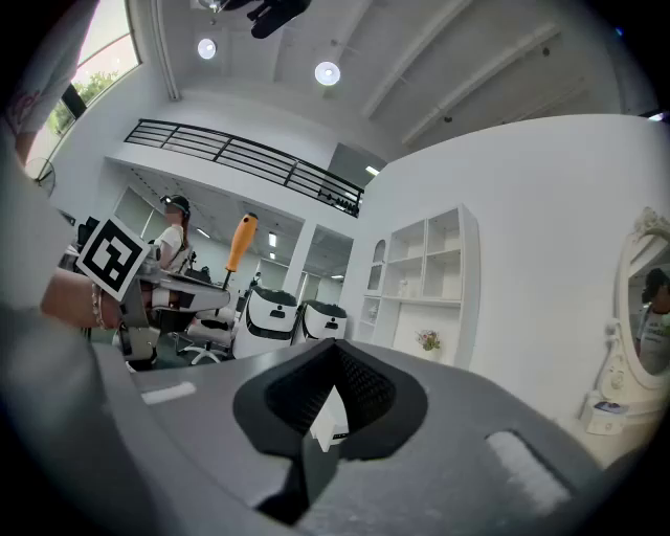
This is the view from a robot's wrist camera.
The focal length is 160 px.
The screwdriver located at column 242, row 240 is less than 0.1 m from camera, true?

no

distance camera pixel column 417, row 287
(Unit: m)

around 1.27 m

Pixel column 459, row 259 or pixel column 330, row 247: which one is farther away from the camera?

pixel column 330, row 247

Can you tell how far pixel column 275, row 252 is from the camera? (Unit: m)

around 5.70 m

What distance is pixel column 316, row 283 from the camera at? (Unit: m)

around 7.40 m

